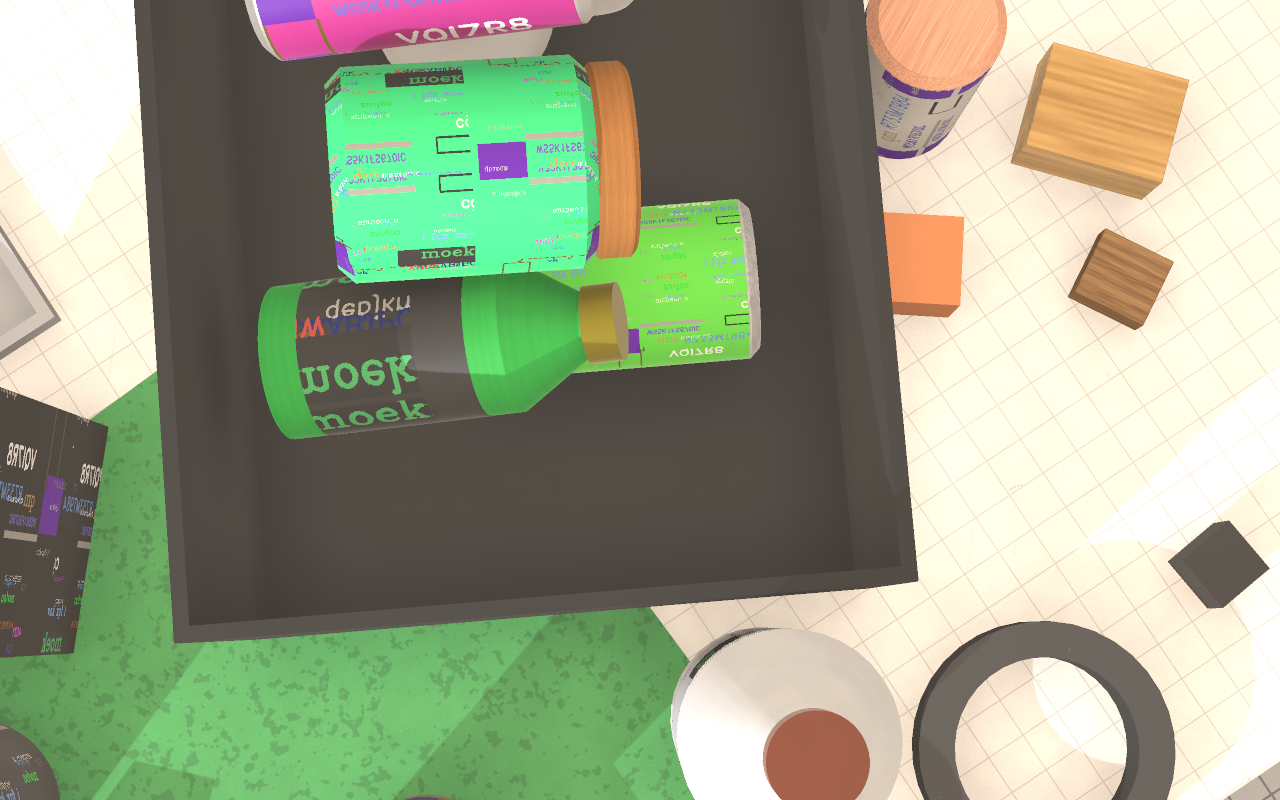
What's the camera's distance to point 565,292?
a: 850 millimeters
b: 1360 millimeters
a
What is the distance between the camera and the block near 1120,279?
a: 948 millimeters
b: 2939 millimeters
c: 539 millimeters
d: 1670 millimeters
a
What is the true 3D distance from the block near 1120,279 to the bottle near 427,348?
a: 305 millimeters
b: 578 millimeters
c: 161 millimeters
d: 85 millimeters
a
